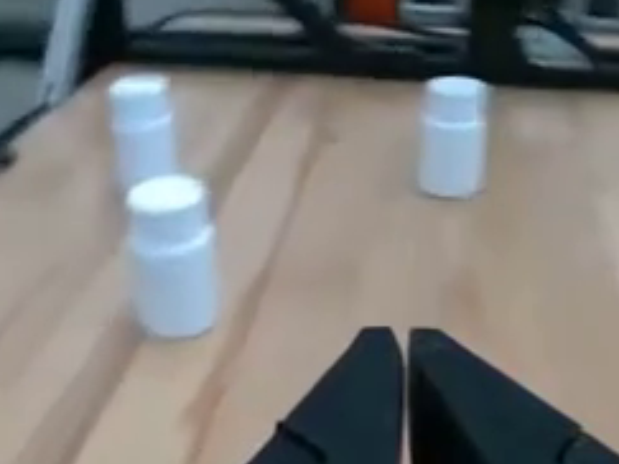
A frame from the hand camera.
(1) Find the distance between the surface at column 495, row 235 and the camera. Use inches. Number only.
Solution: 19.3
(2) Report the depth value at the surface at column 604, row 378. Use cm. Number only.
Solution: 37.4
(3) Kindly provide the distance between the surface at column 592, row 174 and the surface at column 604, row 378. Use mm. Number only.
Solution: 228
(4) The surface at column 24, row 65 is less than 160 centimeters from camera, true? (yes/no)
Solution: Yes.
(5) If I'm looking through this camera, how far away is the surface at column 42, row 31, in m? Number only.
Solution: 0.809
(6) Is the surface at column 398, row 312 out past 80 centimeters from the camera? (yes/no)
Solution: No.
